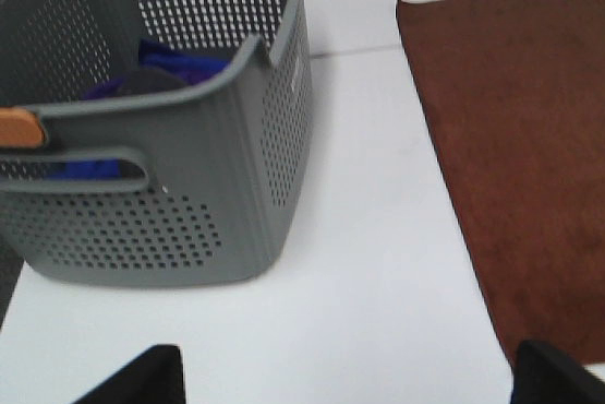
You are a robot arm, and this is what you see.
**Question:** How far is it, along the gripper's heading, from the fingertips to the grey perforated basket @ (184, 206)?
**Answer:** 27 centimeters

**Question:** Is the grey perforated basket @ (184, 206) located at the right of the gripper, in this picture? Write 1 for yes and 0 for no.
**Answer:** 0

